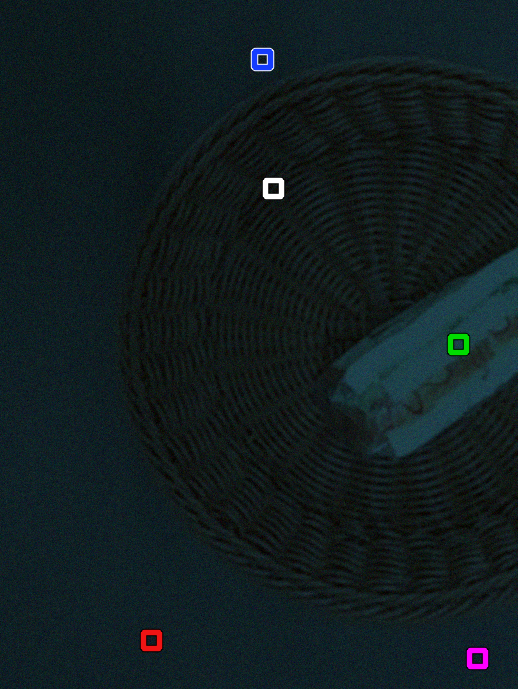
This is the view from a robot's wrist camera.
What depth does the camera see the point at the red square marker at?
24.8 inches from the camera.

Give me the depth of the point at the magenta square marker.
The point at the magenta square marker sits about 22.9 inches away.

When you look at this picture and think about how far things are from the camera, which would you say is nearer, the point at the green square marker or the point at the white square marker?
That's the point at the green square marker.

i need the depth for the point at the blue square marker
I'd estimate 23.3 inches.

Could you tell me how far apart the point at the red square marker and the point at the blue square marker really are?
About 13.9 inches, straight-line.

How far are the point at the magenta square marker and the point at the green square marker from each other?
Around 8.1 inches.

